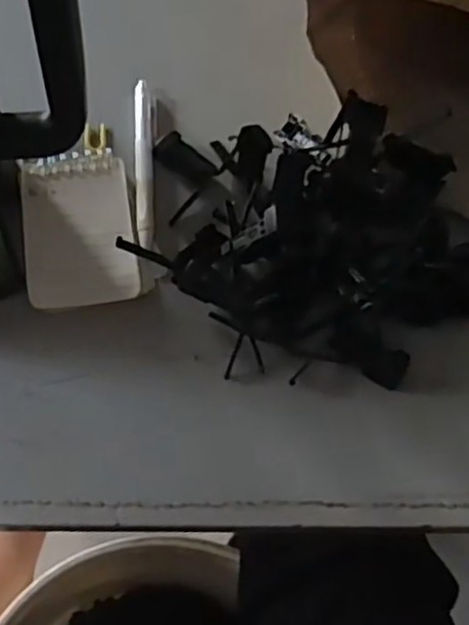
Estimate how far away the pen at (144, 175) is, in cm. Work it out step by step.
Opposite edges: (145, 81), (144, 247)
True span parallel to the image plane ≈ 11.1 cm
Span in pixels = √((145 - 144)² + (247 - 81)²) = 166 px
Focal length ≈ 710 px
Distance from the camera = focal length × true span / span in pixels = 710 × 11.1 / 166 = 47.5 cm
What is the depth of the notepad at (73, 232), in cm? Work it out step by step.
Opposite edges: (31, 164), (49, 310)
True span parallel to the image plane ≈ 9.3 cm
Span in pixels = √((49 - 31)² + (310 - 164)²) = 147 px
Distance from the camera = focal length × true span / span in pixels = 710 × 9.3 / 147 = 44.9 cm
